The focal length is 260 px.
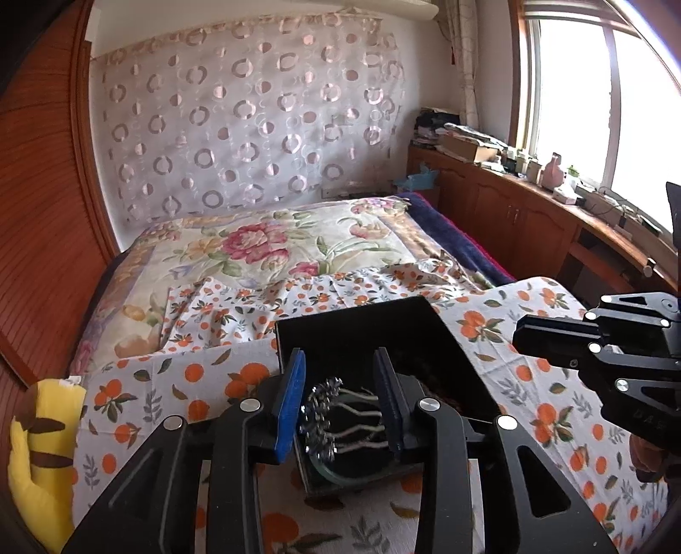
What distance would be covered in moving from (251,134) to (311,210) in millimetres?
922

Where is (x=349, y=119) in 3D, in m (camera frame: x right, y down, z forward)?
(0.067, -1.276, 1.659)

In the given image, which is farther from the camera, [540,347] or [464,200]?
[464,200]

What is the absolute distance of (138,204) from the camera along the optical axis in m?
1.477

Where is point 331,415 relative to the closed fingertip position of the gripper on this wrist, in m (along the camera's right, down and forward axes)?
(-0.006, 0.051, 0.034)

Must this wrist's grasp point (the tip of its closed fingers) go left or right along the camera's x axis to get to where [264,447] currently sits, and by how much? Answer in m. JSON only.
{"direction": "left", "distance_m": 0.022}

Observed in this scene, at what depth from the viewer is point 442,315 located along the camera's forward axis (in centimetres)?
28.0

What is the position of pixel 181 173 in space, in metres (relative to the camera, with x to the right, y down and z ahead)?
(-1.146, -0.840, 1.503)

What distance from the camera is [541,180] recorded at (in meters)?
1.124

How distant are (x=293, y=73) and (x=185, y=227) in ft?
4.279

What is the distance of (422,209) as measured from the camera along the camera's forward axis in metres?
1.210

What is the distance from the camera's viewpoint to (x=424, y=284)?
730 mm

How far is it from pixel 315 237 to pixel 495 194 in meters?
1.114

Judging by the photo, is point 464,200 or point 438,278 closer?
point 438,278

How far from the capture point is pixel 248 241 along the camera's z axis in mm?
986

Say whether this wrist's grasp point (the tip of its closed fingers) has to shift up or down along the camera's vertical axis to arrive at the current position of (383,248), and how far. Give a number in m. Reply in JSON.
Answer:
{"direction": "up", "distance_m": 0.187}

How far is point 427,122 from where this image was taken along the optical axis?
1692mm

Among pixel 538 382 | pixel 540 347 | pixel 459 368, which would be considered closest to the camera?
pixel 540 347

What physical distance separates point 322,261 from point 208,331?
43.7 centimetres

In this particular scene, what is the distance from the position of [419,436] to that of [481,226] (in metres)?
1.699

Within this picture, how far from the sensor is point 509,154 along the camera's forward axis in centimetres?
134.2

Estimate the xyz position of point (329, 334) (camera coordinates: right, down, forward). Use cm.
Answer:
(-0.9, 3.6, 21.0)

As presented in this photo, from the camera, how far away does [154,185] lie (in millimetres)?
1461

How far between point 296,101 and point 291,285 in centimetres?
151.8

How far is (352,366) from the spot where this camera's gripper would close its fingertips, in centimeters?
9.6

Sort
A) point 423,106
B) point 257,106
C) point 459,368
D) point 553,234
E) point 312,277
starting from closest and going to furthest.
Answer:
point 459,368
point 312,277
point 553,234
point 257,106
point 423,106

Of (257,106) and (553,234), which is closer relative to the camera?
(553,234)
